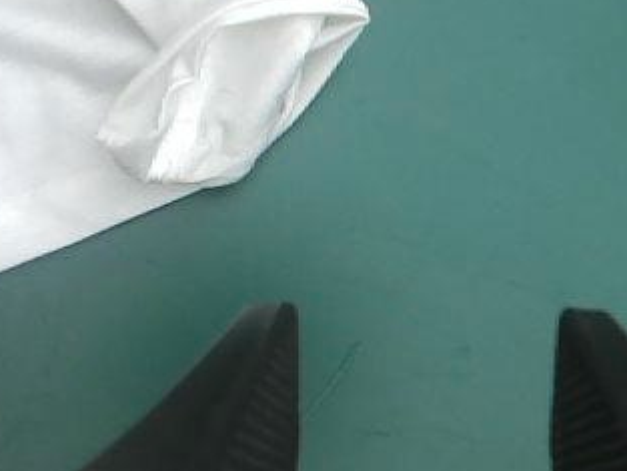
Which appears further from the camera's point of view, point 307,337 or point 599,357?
point 307,337

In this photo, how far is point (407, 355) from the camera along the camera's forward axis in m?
0.322

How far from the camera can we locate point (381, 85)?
0.325 m

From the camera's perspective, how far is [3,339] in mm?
310

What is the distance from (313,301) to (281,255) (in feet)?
0.058

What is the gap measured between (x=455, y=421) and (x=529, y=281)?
5.1 centimetres

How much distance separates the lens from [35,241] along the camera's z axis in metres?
0.310

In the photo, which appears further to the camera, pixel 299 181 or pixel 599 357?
pixel 299 181

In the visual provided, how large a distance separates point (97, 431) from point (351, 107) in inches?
4.92

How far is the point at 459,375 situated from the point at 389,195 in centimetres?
6.2

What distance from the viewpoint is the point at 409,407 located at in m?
0.321

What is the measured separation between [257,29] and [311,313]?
93 mm

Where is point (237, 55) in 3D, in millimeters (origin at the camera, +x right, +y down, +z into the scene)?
(-22, -52, 284)

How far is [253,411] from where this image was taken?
0.319 feet

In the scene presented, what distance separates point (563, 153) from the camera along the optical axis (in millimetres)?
331

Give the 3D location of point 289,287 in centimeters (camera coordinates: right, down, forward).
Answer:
(-0.7, 1.6, 31.9)

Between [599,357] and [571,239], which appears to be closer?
[599,357]

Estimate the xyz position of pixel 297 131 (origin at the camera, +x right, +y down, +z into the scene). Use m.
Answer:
(-0.005, -0.034, 0.322)

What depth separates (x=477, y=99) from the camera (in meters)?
0.329

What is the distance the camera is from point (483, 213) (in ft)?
1.071

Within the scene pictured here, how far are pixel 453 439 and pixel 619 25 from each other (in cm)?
15.2
